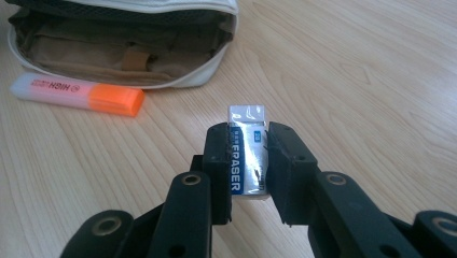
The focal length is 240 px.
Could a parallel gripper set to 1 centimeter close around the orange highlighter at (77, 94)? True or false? False.
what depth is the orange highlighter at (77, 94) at Estimated at 19.6 centimeters.
